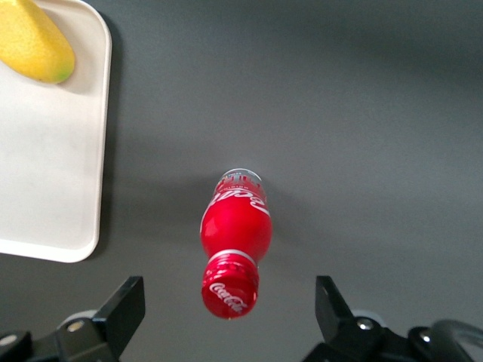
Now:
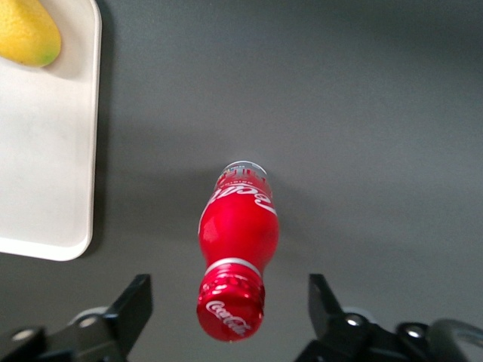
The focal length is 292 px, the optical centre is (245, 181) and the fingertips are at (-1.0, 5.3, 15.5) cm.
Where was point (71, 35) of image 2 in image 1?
[83, 55]
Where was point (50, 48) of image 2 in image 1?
[65, 67]
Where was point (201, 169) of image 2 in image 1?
[201, 176]
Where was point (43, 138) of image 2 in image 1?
[55, 148]
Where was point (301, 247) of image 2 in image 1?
[294, 248]
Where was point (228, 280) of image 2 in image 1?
[228, 266]
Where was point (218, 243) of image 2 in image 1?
[218, 237]
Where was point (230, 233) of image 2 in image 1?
[229, 229]
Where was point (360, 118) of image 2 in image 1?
[346, 129]
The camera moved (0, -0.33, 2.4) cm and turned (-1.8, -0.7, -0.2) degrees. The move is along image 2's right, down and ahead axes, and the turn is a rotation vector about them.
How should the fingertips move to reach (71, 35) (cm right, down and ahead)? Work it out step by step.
In image 1: (83, 55)
Lens distortion: small
Without the rotation = (83, 55) rotated by (1.8, 0.7, 0.2) degrees = (86, 44)
Disparity in x = 86 - 71 = 15 px
Pixels from centre = 86 - 245 = -159 px
Depth = (focal length × move right - pixels from centre × move ahead) / disparity = (292 × 0 - (-159) × 2.4) / 15 = (0 - (-381.6)) / 15 = 381.6 / 15 = 25.4 cm
Right of the camera ≈ -15.3 cm
Down from the camera ≈ -12.8 cm
Offset = (right, down, depth) - fingertips = (-15.3, -12.8, 25.4) - (-1.0, 5.3, 15.5) = (-14.3, -18.1, 9.9) cm
Between the fingers? no
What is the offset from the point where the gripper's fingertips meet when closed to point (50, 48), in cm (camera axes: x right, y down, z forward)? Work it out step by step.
In image 1: (65, 67)
Lens distortion: small
Without the rotation = (65, 67) rotated by (1.8, 0.7, 0.2) degrees = (68, 57)
Disparity in x = 68 - 50 = 18 px
Pixels from centre = 68 - 245 = -177 px
Depth = (focal length × move right - pixels from centre × move ahead) / disparity = (292 × 0 - (-177) × 2.4) / 18 = (0 - (-424.8)) / 18 = 424.8 / 18 = 23.6 cm
Right of the camera ≈ -16.0 cm
Down from the camera ≈ -10.9 cm
Offset = (right, down, depth) - fingertips = (-16.0, -10.9, 23.6) - (-1.0, 5.3, 15.5) = (-15.0, -16.2, 8.1) cm
Between the fingers? no
